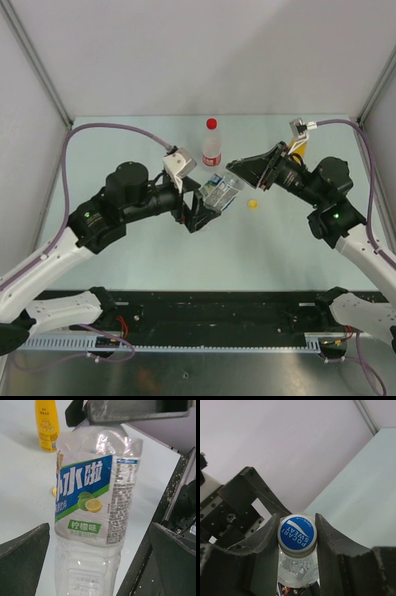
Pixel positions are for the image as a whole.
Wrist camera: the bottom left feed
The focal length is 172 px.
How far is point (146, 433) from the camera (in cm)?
73.6
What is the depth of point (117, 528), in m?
0.140
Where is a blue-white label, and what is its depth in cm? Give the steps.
Position in the image: (91, 513)
Endpoints: (56, 496), (130, 503)
Size in pixels = √((130 − 56)² + (503 − 496)²) = 74 px
Physical size ≈ 6.1 cm
Depth = focal length × physical size / size in pixels = 172 × 6.1 / 74 = 14.2 cm
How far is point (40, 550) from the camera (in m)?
0.128
